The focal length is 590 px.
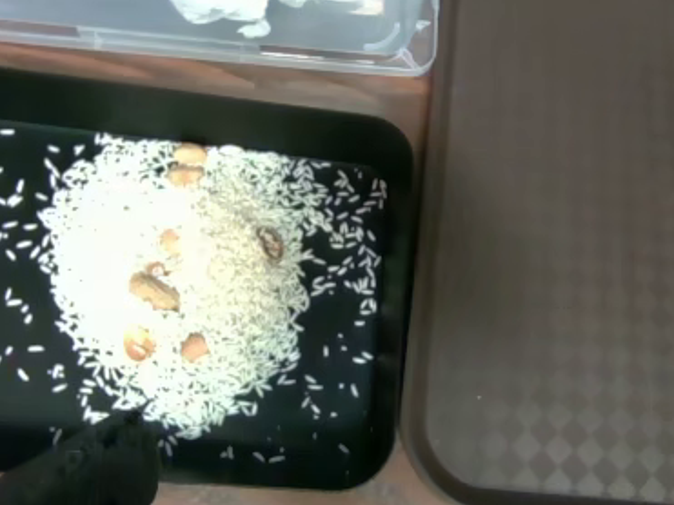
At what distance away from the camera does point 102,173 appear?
34.3 cm

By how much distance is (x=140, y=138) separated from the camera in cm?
35.1

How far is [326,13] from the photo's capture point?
345mm

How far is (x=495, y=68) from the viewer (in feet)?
1.235

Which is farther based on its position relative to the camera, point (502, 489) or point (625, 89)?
point (625, 89)

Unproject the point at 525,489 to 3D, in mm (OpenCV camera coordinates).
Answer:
(98, 123, 298)

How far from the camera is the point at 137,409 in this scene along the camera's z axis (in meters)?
0.305

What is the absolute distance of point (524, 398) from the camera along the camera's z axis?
31.2 cm

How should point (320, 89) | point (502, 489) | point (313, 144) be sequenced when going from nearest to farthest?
point (502, 489) → point (313, 144) → point (320, 89)

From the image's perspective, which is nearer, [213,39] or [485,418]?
[485,418]

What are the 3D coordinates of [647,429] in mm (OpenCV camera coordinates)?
(172, 98, 308)

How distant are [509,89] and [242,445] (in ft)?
0.870

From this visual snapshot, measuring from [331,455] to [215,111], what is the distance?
0.189 metres

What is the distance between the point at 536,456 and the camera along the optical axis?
0.994 ft

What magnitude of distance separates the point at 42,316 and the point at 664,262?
347 mm

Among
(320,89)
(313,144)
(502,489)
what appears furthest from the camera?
(320,89)

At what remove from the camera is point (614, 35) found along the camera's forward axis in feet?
1.277

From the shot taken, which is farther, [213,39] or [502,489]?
[213,39]

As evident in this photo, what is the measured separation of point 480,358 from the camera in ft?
1.042

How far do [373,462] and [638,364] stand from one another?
160mm

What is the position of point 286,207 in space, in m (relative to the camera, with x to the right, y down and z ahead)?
(-0.027, -0.025, 0.340)

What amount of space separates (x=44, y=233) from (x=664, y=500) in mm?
357

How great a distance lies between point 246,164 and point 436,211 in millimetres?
113
